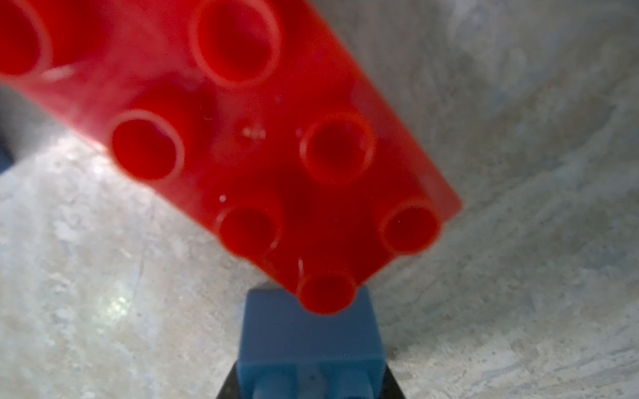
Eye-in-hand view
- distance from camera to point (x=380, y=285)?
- 8.5cm from the camera.
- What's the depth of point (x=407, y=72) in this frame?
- I'd say 5.9cm.
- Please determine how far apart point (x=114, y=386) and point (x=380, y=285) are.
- Best guess: 8.4cm.
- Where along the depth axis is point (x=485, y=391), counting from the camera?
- 11.6cm or so.
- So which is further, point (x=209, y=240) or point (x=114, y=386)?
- I think point (x=114, y=386).
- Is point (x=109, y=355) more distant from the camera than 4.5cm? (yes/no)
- Yes
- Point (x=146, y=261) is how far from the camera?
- Roughly 7.3cm from the viewpoint.
